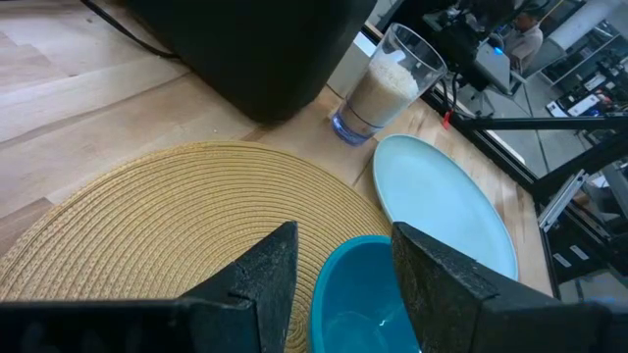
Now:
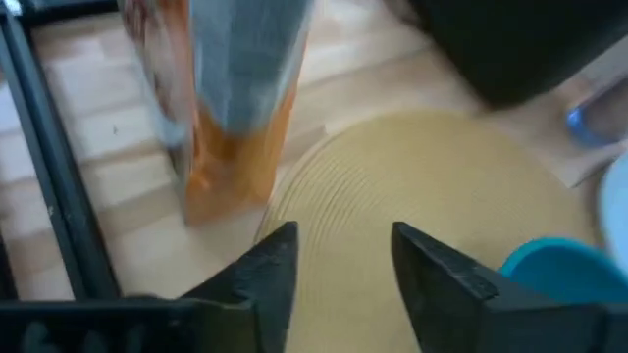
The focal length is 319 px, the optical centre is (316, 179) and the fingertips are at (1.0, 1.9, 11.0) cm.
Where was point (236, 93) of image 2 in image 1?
out of view
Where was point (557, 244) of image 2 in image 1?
[359, 243]
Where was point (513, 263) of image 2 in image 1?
[328, 269]
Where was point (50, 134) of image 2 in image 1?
out of view
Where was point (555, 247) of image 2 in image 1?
[359, 246]
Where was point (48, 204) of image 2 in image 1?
out of view
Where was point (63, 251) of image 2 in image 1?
out of view
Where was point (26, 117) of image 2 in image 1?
out of view
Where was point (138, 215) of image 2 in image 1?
out of view
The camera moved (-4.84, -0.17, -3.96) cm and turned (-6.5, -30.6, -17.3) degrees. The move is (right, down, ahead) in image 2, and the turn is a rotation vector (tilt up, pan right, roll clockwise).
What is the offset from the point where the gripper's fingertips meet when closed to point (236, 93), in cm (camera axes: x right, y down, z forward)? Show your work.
In image 1: out of view, so can't triangulate
Estimated depth ≈ 12.4 cm
Right of the camera = (x - centre x) * depth / focal length = (236 - 316) * 12.4 / 319 = -3.1 cm
Down from the camera = (y - centre y) * depth / focal length = (93 - 179) * 12.4 / 319 = -3.3 cm
From the fingertips = (right, down, depth) - fingertips = (-3.1, -3.3, 12.4) - (1.0, 1.9, 11.0) = (-4.1, -5.2, 1.4) cm
Would closing now pinch that exact spot? no
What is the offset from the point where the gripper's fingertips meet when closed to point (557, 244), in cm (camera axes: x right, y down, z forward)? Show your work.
In image 1: (359, 243)
Lens distortion: small, but the point shifts too little to triangulate reliably
Estimated depth ≈ 24.0 cm
Right of the camera ≈ 18.4 cm
Down from the camera ≈ 5.0 cm
From the fingertips = (right, down, depth) - fingertips = (18.4, 5.0, 24.0) - (1.0, 1.9, 11.0) = (17.4, 3.1, 13.0) cm
Would closing now pinch that exact spot? no
